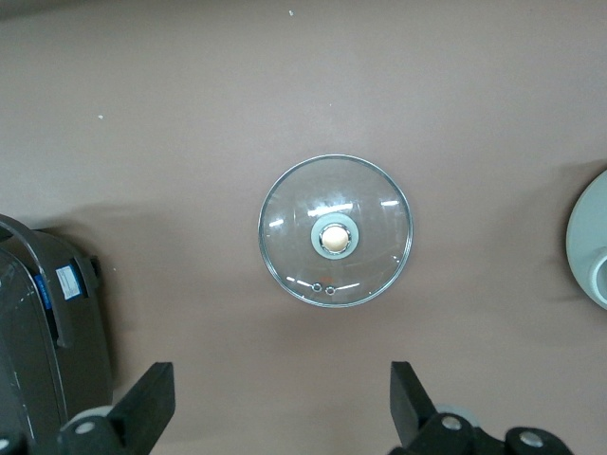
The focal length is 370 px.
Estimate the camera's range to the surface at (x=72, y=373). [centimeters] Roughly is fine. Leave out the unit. 49
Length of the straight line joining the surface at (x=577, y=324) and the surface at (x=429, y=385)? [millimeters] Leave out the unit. 249
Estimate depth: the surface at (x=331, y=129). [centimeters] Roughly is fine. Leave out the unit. 56
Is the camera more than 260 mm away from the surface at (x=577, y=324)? Yes
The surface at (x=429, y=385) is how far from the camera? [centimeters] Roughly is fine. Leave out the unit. 60
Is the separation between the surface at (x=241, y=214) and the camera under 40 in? Yes
